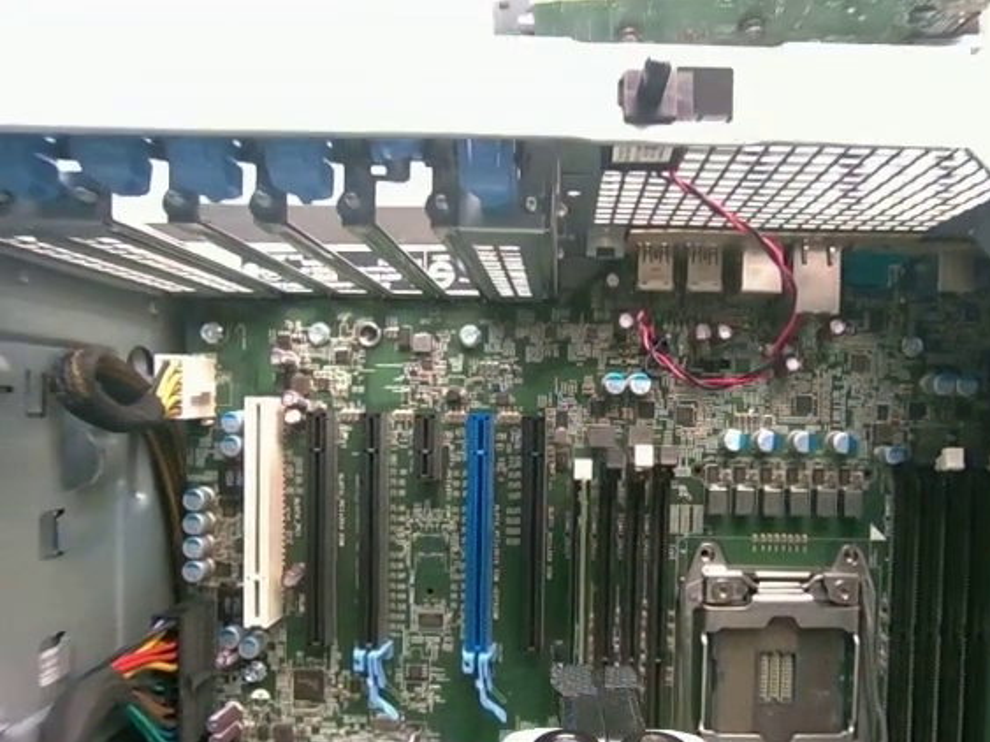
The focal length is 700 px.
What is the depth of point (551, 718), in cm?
26.9
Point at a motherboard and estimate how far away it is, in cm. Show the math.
Pixel: (463, 500)
Opposite edges: (186, 552), (976, 514)
Apparent size = √((976 - 186)² + (552 - 514)²) = 791 px
True size ≈ 30.3 cm
Distance = focal length · true size / apparent size = 700 · 30.3 / 791 = 26.8 cm
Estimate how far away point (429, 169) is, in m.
0.156
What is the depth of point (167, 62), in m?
0.115
